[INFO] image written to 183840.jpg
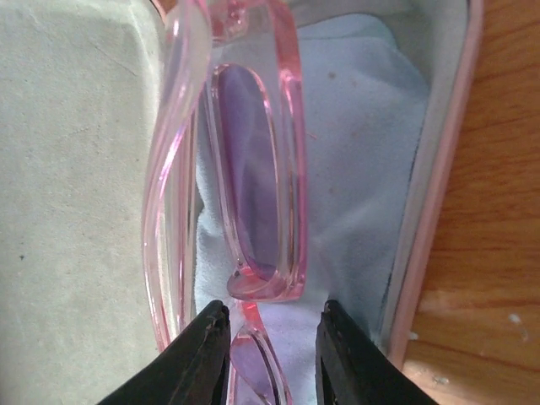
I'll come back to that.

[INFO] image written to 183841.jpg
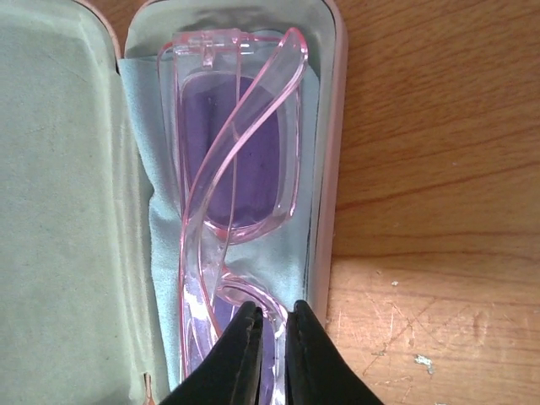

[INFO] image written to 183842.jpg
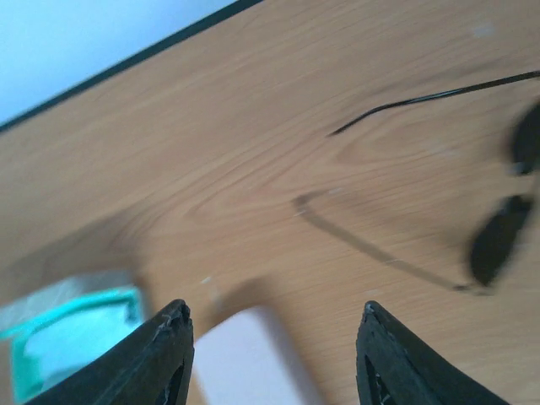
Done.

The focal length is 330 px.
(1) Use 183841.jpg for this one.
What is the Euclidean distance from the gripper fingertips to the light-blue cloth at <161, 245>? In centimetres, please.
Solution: about 5.2 cm
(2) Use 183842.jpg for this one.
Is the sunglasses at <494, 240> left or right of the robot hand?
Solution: right
